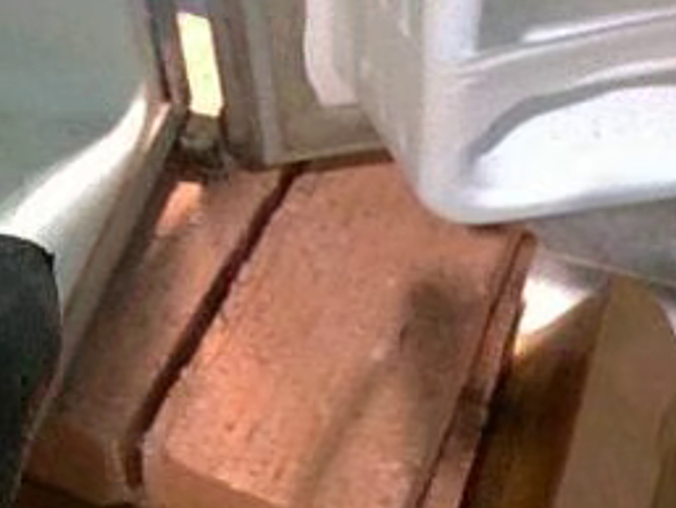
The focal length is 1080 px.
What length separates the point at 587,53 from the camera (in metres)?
0.268

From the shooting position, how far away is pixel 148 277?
0.400 metres

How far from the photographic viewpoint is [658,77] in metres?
0.281

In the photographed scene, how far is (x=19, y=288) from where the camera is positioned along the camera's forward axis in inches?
3.55

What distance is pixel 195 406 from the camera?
37.5cm

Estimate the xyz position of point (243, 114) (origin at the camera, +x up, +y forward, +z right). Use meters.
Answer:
(0.052, 0.399, -0.035)

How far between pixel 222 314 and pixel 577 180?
0.155 meters

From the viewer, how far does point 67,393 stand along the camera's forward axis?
0.376m

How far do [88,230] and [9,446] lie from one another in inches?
10.86

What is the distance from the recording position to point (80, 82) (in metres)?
0.381

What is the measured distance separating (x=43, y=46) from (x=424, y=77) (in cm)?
17.1

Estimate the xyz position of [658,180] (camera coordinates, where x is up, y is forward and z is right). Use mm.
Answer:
(21, 297, 90)

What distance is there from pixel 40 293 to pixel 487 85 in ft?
0.600

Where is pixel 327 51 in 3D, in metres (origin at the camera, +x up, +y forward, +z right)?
(0.066, 0.346, -0.003)

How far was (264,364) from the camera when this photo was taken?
15.13 inches

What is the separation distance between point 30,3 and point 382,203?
0.155 meters

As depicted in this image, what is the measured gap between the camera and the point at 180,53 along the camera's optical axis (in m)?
0.385

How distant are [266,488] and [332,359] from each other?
2.10 inches
